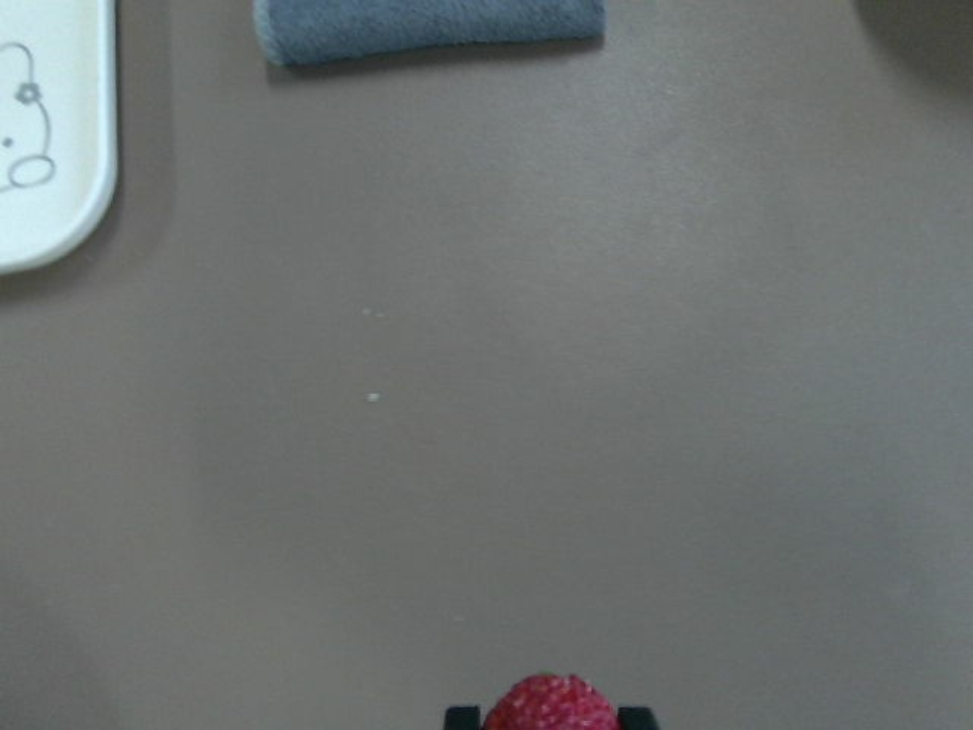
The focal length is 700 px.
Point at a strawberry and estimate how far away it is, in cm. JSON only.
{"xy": [541, 700], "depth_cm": 13.2}
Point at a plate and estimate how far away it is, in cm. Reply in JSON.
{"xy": [58, 148], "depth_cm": 26.4}
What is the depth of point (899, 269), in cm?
21.6
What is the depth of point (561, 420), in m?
0.220
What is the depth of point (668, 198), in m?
0.231
